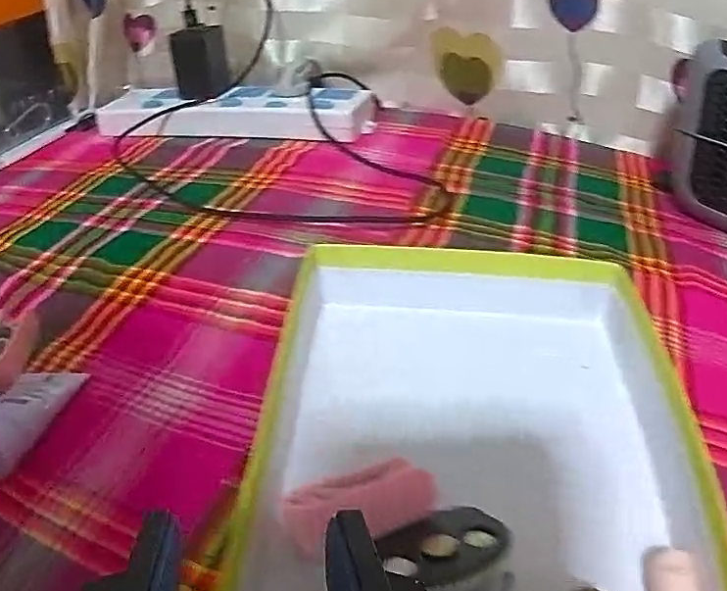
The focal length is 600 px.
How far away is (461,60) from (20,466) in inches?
18.34

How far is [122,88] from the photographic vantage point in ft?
2.047

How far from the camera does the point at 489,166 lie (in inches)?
17.66

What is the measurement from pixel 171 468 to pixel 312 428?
0.056 meters

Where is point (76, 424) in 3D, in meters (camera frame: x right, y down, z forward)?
(-0.119, 0.053, 0.228)

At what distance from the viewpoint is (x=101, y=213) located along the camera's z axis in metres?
0.393

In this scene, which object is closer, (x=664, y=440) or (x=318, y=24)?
(x=664, y=440)

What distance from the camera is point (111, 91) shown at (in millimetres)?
609

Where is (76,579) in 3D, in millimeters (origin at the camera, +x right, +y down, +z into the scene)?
(-94, 95, 170)

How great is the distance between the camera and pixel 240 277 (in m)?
0.318

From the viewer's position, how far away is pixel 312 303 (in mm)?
266

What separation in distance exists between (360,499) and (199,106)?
1.399 ft

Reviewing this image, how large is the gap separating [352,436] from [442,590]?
0.088 meters

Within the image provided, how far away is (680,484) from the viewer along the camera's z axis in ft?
0.619

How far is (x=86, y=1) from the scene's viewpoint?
1.722 ft

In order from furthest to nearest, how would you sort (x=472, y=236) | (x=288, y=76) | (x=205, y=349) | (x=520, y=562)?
(x=288, y=76), (x=472, y=236), (x=205, y=349), (x=520, y=562)

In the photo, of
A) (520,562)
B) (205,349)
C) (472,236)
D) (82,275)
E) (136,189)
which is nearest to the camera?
(520,562)

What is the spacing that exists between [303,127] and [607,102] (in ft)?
0.866

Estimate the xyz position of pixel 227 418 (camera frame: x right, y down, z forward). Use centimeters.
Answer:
(-5.4, 4.9, 23.5)

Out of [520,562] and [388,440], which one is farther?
[388,440]

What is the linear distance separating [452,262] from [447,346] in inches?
1.52

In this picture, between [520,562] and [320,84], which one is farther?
[320,84]

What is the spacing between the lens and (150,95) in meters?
0.553
